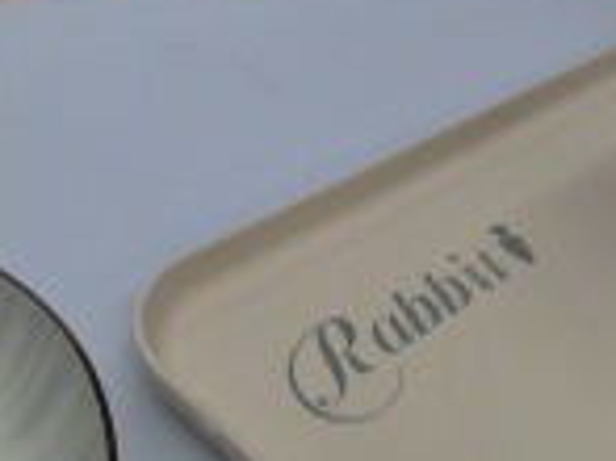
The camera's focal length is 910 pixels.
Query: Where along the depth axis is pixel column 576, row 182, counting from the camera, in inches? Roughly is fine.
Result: around 13 inches
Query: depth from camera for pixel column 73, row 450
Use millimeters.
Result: around 180 millimeters
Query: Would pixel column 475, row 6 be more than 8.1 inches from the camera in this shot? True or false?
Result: true
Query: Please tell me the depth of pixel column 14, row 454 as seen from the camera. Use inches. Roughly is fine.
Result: around 8 inches
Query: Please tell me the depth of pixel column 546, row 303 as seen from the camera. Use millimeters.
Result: around 264 millimeters
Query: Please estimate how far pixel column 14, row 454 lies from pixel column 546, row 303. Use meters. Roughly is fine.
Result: around 0.15 meters
